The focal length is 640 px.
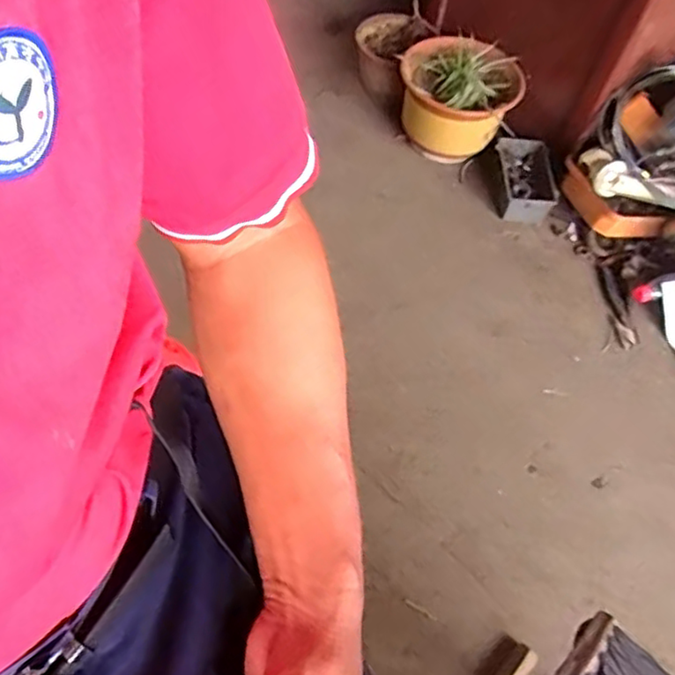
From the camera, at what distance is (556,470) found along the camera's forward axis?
3.701 ft

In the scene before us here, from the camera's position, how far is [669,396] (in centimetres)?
123.6

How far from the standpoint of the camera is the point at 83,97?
23.6 cm

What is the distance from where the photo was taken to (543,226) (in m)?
1.49

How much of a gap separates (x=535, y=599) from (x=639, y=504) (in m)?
0.27

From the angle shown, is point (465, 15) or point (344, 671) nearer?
point (344, 671)

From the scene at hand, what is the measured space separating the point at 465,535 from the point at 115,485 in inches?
32.41

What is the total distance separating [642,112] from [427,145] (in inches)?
19.02

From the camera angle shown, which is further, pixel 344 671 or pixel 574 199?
pixel 574 199

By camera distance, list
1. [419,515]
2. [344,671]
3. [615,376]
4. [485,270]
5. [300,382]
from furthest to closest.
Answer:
[485,270] → [615,376] → [419,515] → [300,382] → [344,671]

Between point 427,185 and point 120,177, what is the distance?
136.9 cm

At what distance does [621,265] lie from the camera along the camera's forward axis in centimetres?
140.6

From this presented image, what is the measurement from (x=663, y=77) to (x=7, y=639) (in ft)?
5.18

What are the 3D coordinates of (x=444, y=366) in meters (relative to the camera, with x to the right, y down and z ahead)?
(0.211, 0.056, 1.253)

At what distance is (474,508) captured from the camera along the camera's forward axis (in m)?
1.08

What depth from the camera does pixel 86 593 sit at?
1.097 ft

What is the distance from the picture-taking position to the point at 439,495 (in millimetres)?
1092

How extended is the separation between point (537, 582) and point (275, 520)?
0.80 m

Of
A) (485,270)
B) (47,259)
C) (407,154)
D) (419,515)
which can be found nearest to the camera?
(47,259)

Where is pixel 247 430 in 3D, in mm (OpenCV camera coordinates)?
(-54, 56, 381)

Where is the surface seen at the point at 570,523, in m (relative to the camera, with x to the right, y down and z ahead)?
(0.395, 0.316, 1.079)

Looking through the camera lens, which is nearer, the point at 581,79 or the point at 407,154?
the point at 581,79

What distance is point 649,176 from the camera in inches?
54.04
